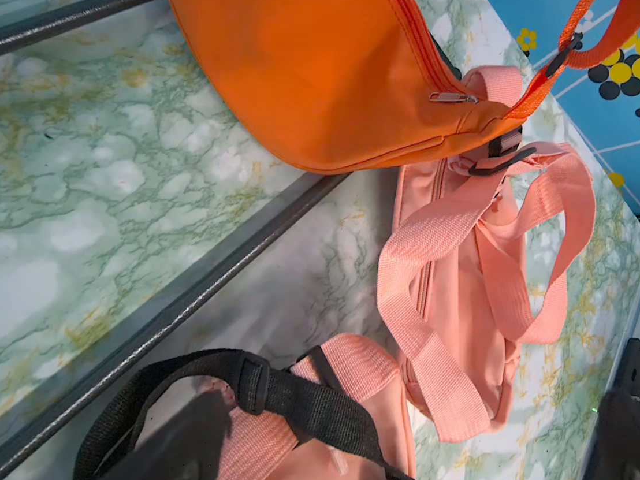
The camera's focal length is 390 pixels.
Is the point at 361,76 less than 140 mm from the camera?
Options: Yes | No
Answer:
No
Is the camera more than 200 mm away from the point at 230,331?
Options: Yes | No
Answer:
Yes
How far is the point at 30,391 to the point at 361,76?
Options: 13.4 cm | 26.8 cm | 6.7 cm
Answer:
26.8 cm
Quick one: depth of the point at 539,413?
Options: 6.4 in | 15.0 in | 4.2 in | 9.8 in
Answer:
15.0 in
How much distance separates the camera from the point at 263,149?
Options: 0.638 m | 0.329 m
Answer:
0.329 m
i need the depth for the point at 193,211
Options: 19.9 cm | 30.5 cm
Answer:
30.5 cm
